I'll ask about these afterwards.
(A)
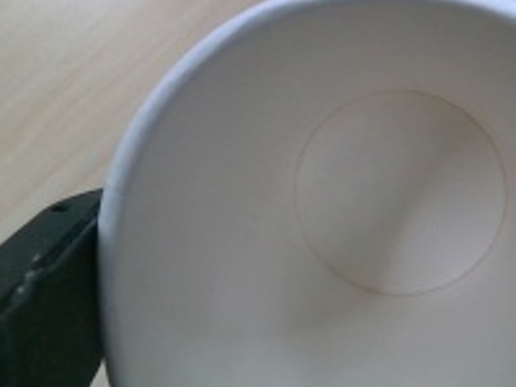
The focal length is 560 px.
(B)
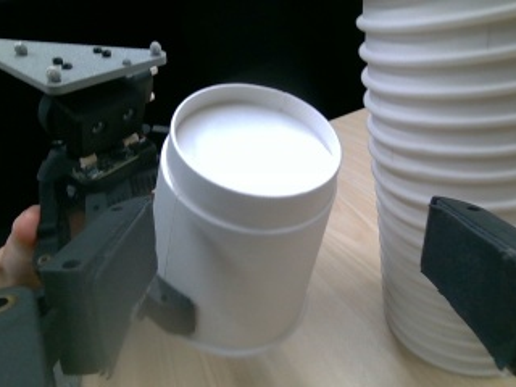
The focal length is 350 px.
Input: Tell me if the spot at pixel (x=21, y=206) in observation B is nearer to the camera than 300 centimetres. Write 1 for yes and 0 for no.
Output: 1
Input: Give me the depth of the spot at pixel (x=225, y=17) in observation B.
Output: 113.0 centimetres.
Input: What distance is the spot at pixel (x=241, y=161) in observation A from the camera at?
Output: 9.6 centimetres.
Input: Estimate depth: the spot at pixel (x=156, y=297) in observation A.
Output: 9.0 centimetres.
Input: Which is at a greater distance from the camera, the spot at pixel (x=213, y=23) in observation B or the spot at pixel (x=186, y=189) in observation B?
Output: The spot at pixel (x=213, y=23) in observation B.
